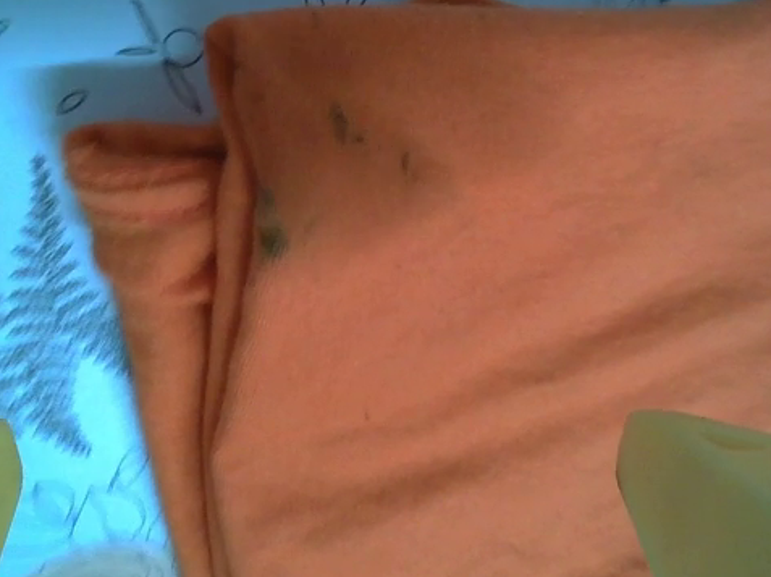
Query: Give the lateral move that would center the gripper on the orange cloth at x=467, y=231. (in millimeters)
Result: 28 millimeters to the right, approximately.
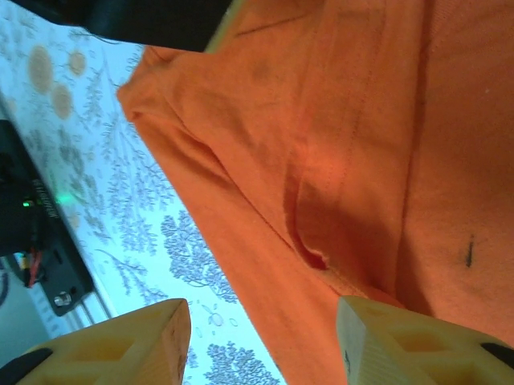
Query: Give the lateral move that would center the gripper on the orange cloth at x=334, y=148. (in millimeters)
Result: 34 millimeters to the right, approximately.
